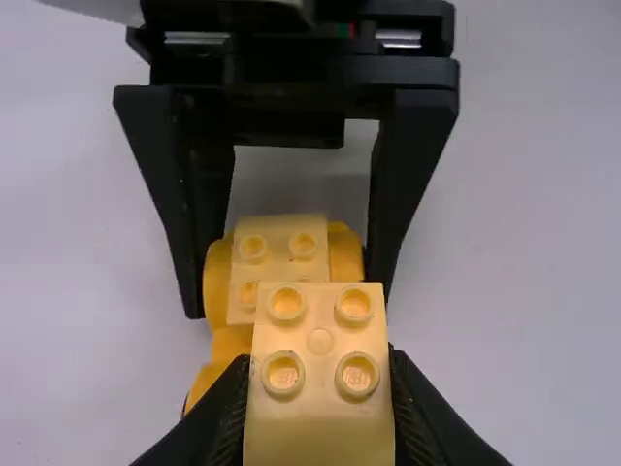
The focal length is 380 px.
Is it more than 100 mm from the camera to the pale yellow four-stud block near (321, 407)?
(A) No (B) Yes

(A) No

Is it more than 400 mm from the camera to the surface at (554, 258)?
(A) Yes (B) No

(B) No

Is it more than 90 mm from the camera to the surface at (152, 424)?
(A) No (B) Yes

(B) Yes

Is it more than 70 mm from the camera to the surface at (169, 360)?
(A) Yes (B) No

(A) Yes

